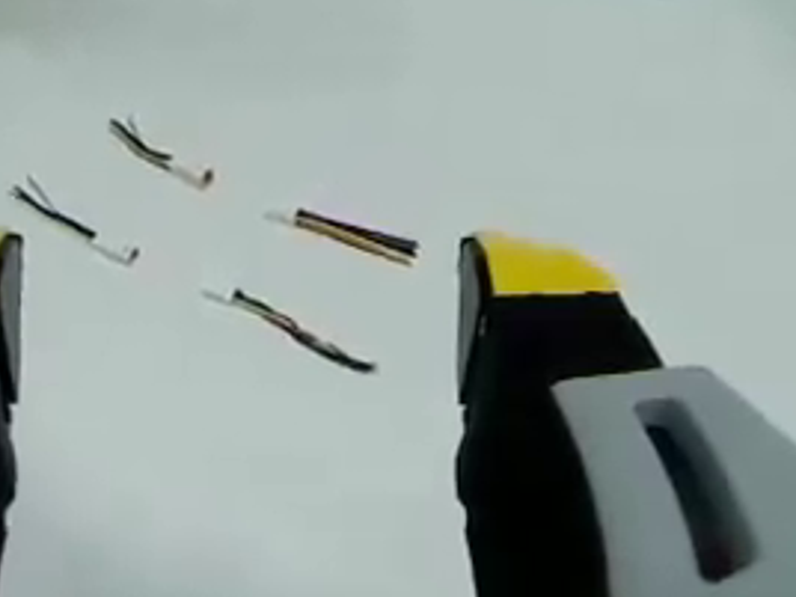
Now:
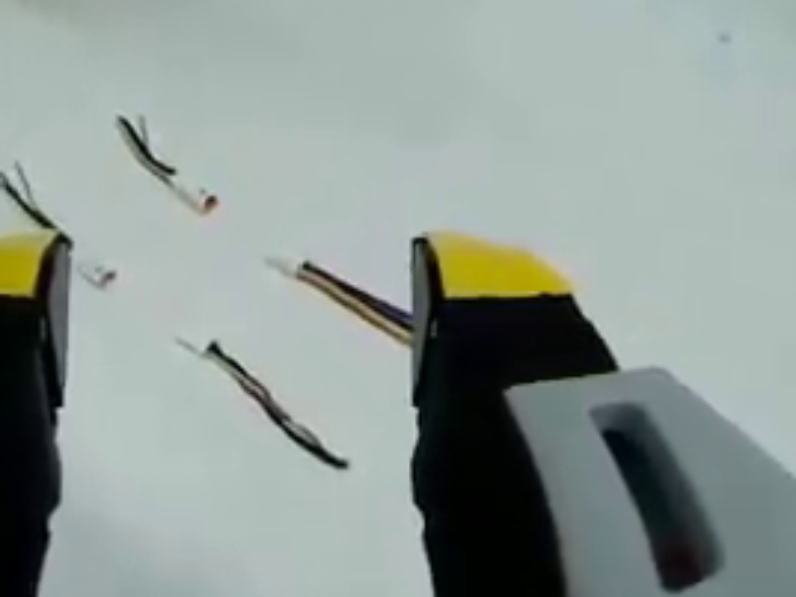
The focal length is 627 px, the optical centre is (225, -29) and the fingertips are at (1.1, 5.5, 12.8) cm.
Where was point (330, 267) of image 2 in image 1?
[321, 212]
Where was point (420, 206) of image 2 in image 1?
[399, 155]
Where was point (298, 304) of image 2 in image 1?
[302, 246]
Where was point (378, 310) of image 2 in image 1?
[373, 239]
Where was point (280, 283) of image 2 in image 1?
[283, 232]
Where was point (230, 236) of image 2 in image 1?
[230, 201]
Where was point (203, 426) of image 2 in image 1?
[231, 357]
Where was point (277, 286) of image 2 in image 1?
[281, 235]
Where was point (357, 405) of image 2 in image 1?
[371, 317]
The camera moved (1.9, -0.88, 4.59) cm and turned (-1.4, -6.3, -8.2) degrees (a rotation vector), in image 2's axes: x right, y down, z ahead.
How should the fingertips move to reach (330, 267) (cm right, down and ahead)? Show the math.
In image 1: (321, 212)
Lens distortion: too large to triangulate
Depth ~ 27.0 cm
Right of the camera ~ 5.0 cm
Down from the camera ~ 14.0 cm
Offset = (right, down, depth) - fingertips = (5.0, 14.0, 27.0) - (1.1, 5.5, 12.8) = (3.9, 8.5, 14.2) cm
If I closed now, would that point be between the fingertips? no
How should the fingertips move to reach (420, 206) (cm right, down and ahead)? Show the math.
In image 1: (399, 155)
Lens distortion: too large to triangulate
Depth ~ 29.9 cm
Right of the camera ~ 10.1 cm
Down from the camera ~ 12.3 cm
Offset = (right, down, depth) - fingertips = (10.1, 12.3, 29.9) - (1.1, 5.5, 12.8) = (9.0, 6.8, 17.1) cm
If I closed now, would that point be between the fingertips? no
